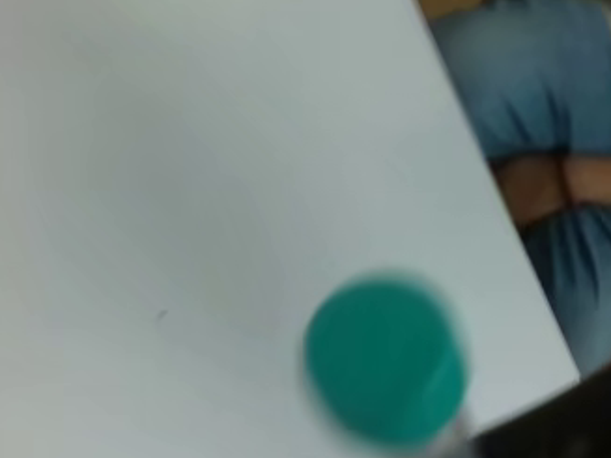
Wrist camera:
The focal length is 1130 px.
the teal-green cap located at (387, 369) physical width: 2 cm
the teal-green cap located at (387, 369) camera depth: 14 cm
